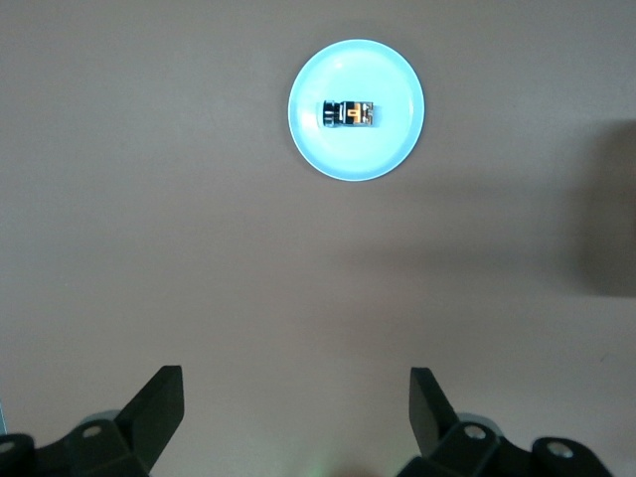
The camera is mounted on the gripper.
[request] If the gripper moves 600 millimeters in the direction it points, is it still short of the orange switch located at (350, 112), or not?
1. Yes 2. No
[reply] 2
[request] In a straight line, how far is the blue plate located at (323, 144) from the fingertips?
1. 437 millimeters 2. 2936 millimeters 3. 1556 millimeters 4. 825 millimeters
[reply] 1
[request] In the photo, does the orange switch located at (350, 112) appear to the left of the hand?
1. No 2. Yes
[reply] 1
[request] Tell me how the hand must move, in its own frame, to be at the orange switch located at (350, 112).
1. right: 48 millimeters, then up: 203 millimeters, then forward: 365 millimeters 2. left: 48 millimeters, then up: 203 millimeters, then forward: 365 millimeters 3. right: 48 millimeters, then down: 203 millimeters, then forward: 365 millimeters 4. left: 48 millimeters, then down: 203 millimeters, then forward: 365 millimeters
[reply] 1
